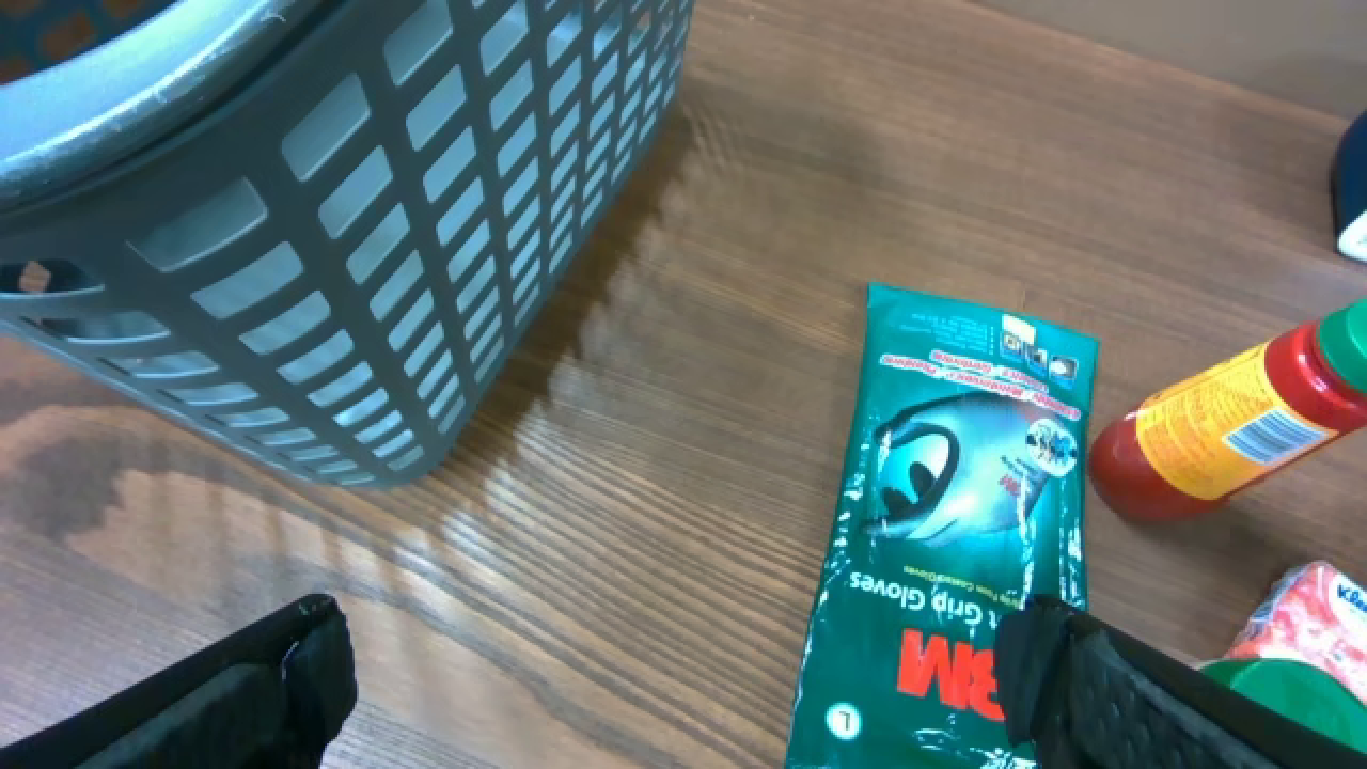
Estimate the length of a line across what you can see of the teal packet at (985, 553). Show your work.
Actual span ~ 12.9 cm
Endpoints: (833, 526), (1083, 571)
Apparent span = sqrt((1083 - 833)**2 + (571 - 526)**2) = 254 px
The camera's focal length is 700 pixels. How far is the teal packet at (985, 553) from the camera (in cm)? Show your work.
Depth = focal length * actual span / apparent span = 700 * 12.9 / 254 = 35.6 cm
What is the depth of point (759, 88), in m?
0.519
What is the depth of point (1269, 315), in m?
0.454
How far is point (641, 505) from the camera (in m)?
0.369
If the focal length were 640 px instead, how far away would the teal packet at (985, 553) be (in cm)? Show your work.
Depth = focal length * actual span / apparent span = 640 * 12.9 / 254 = 32.5 cm
